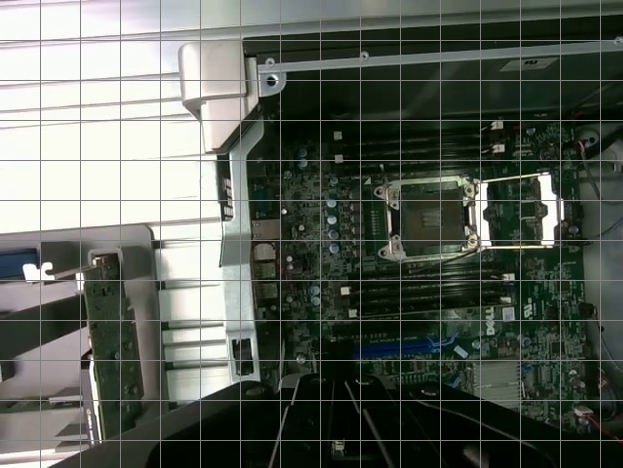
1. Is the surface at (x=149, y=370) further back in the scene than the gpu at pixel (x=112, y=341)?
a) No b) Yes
b)
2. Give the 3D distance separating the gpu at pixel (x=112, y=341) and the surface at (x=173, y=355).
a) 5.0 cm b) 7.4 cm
b)
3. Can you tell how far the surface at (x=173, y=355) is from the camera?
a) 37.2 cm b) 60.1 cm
a)
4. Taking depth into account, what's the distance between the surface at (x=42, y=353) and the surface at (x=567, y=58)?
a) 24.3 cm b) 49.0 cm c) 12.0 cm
b)
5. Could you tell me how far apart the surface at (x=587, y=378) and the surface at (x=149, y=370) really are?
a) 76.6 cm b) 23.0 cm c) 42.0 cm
c)
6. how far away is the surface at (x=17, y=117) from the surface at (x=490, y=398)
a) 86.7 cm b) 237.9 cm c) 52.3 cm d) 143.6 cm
c)
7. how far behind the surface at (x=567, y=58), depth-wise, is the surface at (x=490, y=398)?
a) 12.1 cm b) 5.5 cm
a)
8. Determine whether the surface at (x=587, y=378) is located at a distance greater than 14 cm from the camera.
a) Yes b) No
a)
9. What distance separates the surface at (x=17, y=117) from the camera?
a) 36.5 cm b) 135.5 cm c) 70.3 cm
a)
